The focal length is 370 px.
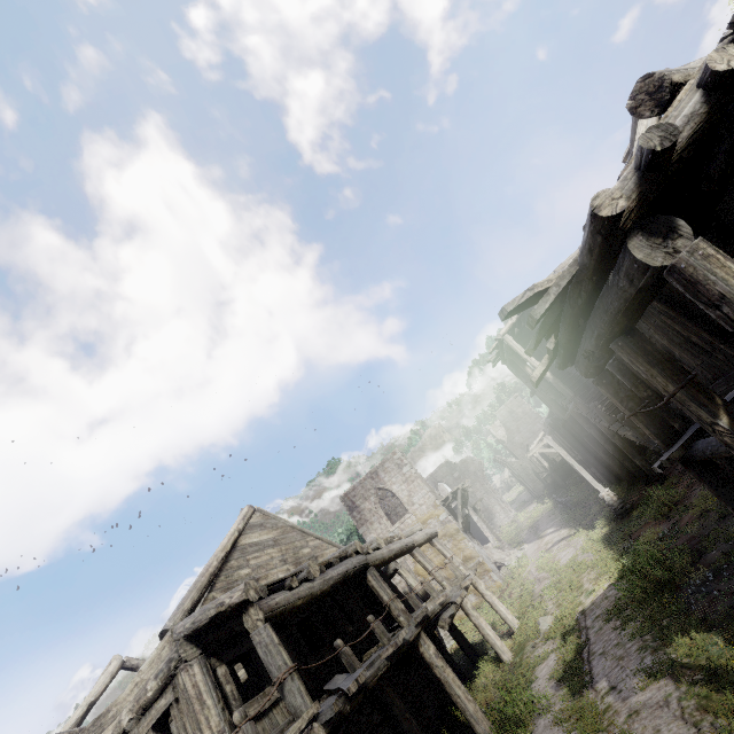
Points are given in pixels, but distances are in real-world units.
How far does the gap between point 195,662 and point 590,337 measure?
10.1 meters

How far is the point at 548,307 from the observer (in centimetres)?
470

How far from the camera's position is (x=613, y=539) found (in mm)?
15148

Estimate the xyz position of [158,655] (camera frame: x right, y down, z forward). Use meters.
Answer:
(-4.79, 6.64, 8.45)

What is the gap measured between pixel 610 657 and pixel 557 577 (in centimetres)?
926

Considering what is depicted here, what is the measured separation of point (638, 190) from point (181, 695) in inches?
464

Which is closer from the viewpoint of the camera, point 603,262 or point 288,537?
point 603,262

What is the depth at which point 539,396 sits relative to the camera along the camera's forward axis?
2584cm

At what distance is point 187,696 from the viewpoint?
7.71m

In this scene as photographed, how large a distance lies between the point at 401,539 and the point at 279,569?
198 inches

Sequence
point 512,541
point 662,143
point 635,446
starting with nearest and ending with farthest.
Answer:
point 662,143, point 635,446, point 512,541

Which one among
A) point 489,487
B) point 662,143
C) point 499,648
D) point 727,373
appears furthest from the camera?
point 489,487

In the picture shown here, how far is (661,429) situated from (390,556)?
940cm

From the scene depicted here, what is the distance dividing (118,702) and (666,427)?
13.5 metres

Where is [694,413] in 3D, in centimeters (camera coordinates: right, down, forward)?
(444, 63, 498)

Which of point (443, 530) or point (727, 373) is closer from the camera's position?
point (727, 373)

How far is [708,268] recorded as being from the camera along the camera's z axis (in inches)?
131

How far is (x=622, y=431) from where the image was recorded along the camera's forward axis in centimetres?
1633

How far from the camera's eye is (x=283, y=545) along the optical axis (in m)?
13.2

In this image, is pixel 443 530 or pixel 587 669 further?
pixel 443 530

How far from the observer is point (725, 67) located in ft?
11.6

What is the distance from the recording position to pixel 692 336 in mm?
7809

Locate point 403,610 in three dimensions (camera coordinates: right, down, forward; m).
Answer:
(1.03, 6.95, 10.46)
